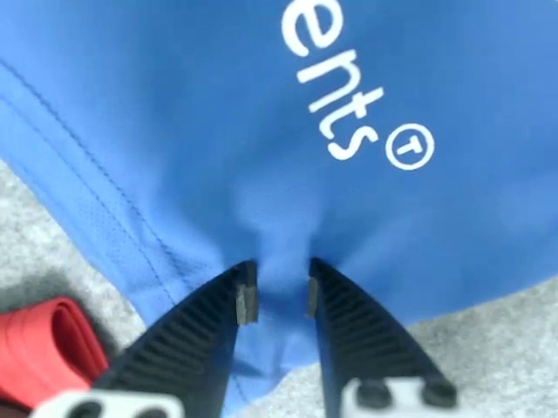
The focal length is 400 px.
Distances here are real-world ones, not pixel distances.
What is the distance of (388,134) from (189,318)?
69mm

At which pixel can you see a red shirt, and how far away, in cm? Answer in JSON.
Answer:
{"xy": [44, 349], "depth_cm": 11.4}

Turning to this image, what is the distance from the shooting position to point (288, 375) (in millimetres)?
162

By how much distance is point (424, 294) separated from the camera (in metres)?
0.133

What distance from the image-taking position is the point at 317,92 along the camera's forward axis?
0.098m

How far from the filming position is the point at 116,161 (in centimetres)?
10.3

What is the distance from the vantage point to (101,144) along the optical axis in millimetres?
100

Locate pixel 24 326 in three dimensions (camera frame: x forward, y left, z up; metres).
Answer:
(0.115, 0.071, -0.035)

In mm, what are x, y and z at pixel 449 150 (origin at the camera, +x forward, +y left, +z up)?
(110, -49, 15)

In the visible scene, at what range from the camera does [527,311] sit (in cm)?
15.6

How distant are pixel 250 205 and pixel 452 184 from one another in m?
0.058

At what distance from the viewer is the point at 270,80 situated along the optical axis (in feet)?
0.318

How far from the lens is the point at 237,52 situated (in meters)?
0.094

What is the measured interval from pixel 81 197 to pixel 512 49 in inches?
4.52

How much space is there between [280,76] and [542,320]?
0.149m
